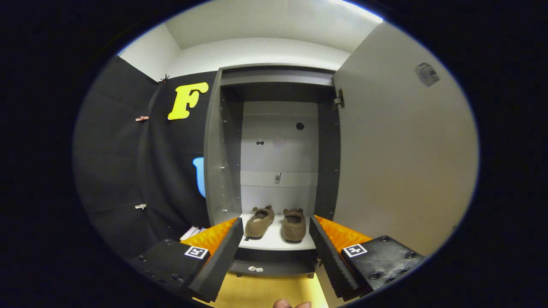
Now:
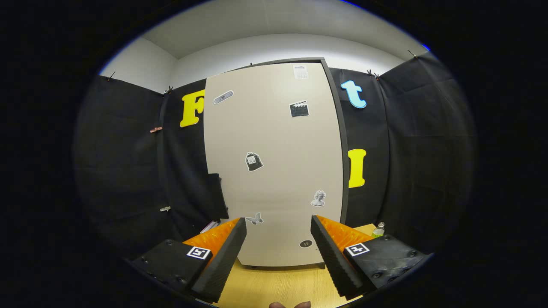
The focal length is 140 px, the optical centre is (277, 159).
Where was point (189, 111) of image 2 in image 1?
[180, 103]
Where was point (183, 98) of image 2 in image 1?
[177, 89]
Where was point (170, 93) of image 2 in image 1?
[164, 81]
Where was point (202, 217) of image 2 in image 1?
[179, 218]
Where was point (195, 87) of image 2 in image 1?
[191, 80]
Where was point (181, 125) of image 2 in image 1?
[169, 117]
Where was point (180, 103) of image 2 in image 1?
[172, 94]
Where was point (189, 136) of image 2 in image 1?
[175, 131]
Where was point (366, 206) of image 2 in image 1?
hidden
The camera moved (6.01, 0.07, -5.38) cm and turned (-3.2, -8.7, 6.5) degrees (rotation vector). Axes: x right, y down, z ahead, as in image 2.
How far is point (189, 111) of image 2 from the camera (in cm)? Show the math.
Match in image 1: (180, 103)
Lens distortion: too large to triangulate
Depth ≈ 82.8 cm
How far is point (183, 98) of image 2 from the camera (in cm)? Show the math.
Match in image 1: (177, 89)
Lens distortion: too large to triangulate
Depth ≈ 81.9 cm
